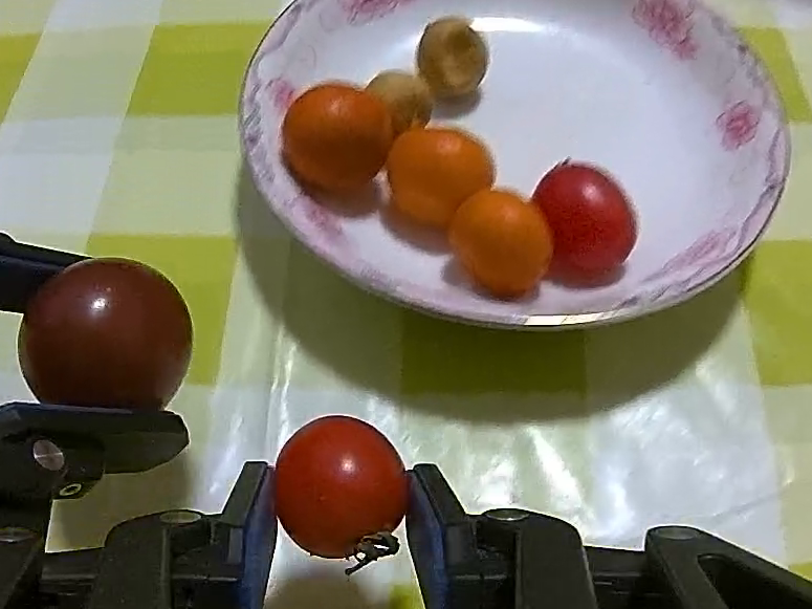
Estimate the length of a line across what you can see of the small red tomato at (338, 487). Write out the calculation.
Real size ≈ 2.4 cm
Edges: (302, 428), (368, 535)
Size in pixels = √((368 - 302)² + (535 - 428)²) = 126 px
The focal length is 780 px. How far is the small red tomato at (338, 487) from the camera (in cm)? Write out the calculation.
Depth = focal length · real size / size in pixels = 780 · 2.4 / 126 = 14.9 cm
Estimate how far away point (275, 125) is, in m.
0.252
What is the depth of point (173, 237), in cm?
26.2
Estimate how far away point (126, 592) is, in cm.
7.9
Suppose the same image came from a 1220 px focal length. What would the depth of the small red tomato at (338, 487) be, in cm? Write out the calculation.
Depth = focal length · real size / size in pixels = 1220 · 2.4 / 126 = 23.2 cm
